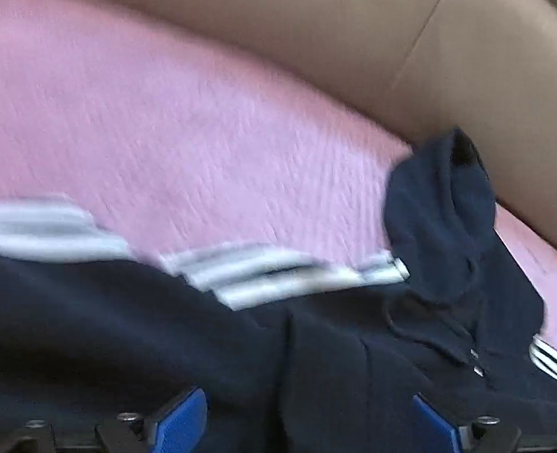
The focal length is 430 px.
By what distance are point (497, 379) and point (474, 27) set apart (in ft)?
1.620

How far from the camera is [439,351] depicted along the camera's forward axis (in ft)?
1.106

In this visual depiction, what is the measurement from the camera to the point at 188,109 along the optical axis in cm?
47.1

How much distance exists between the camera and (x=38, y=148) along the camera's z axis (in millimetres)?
330

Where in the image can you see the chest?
(340, 375)

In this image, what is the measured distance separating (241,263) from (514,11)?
0.567 metres

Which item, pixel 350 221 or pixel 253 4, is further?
pixel 253 4

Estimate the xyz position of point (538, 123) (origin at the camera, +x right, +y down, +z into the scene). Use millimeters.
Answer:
(419, -186, 600)

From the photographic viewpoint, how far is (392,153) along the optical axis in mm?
629

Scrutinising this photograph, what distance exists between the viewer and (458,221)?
0.473 meters

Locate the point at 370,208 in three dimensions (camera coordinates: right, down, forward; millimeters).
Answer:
(105, -22, 487)

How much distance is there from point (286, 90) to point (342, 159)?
0.508ft

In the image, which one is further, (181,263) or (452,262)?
(452,262)

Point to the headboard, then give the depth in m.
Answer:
[369, 3], 0.546 m

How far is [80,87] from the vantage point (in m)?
0.419

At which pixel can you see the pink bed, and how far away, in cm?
(83, 117), 38.5 cm

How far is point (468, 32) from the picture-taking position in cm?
54.9

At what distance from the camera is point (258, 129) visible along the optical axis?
0.506m

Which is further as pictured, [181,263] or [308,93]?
[308,93]

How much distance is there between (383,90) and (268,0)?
0.216 m
